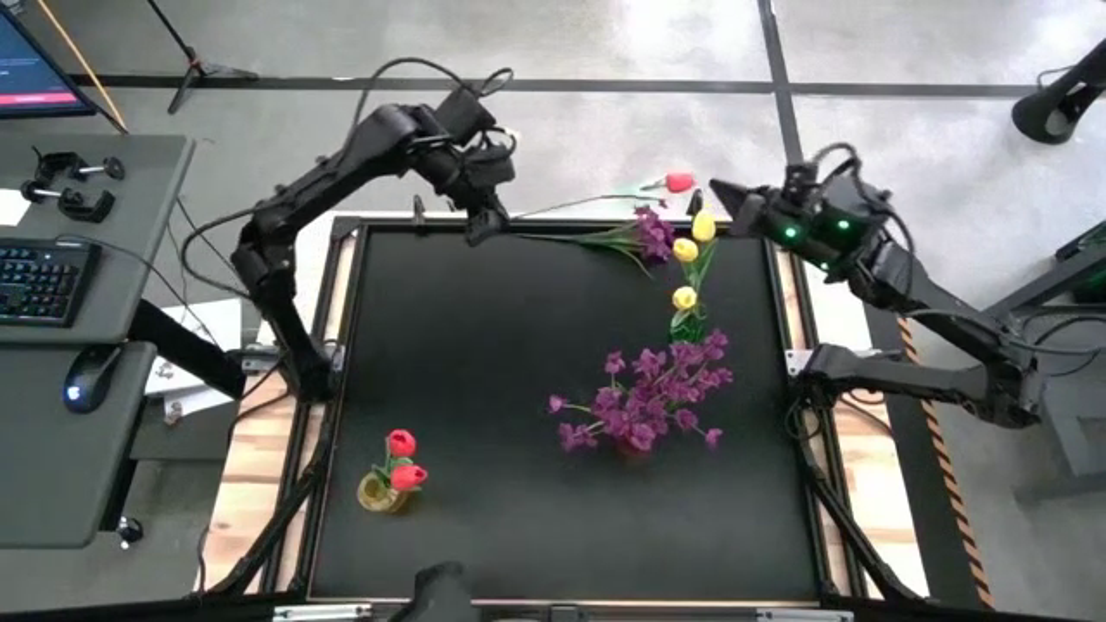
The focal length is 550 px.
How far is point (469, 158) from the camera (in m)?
0.804
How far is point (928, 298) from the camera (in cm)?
67.1
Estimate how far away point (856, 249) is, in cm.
66.4
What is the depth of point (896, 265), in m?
0.673
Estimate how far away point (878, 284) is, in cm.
67.2
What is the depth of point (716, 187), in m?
0.782
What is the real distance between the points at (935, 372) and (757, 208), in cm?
38.7
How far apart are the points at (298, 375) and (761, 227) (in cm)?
74.6
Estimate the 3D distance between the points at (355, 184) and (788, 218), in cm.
55.8
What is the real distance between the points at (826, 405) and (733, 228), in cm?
43.4
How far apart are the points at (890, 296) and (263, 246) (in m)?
0.798
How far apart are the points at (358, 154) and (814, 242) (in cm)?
58.5
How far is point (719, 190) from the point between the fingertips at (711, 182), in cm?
2.3
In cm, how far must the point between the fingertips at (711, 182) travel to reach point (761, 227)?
10.3
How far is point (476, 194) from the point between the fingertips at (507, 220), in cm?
10.5
